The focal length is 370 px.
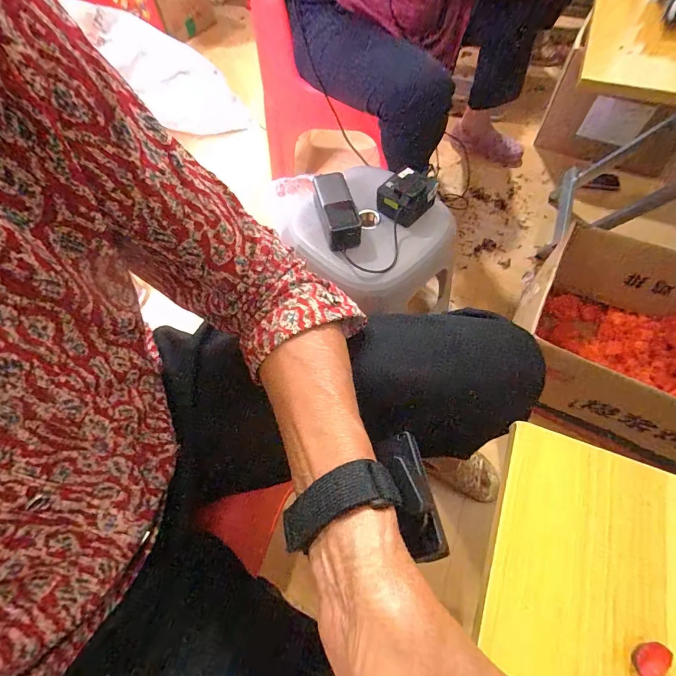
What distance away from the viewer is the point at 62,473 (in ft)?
0.773

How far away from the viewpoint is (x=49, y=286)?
0.641ft

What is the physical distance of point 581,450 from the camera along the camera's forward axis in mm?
256

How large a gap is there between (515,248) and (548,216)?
142 mm

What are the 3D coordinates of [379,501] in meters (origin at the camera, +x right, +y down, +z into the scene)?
(0.021, 0.080, 0.189)

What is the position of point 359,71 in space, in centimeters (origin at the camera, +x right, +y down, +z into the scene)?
(4.3, -54.2, 73.2)

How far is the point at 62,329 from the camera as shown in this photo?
219 millimetres

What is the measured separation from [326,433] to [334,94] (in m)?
0.824

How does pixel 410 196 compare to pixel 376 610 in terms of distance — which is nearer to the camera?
pixel 376 610

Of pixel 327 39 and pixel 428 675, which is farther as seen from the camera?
pixel 327 39

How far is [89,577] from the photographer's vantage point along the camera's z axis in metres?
0.270

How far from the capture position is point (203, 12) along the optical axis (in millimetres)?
1658

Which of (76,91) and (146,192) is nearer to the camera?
(76,91)

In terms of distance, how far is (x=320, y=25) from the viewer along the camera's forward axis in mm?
710

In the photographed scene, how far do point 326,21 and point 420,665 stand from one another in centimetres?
92.1

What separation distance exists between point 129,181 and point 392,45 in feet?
2.242

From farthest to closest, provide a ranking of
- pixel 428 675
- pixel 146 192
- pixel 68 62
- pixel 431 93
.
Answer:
1. pixel 431 93
2. pixel 146 192
3. pixel 68 62
4. pixel 428 675

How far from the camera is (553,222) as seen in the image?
1000mm

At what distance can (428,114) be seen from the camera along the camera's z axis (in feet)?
2.434

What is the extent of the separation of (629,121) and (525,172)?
27.0 cm

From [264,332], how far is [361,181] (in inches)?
20.11

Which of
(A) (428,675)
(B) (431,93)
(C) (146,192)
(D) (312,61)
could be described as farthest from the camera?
(D) (312,61)

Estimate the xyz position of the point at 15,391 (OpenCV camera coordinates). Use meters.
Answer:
(-0.163, 0.026, 0.190)
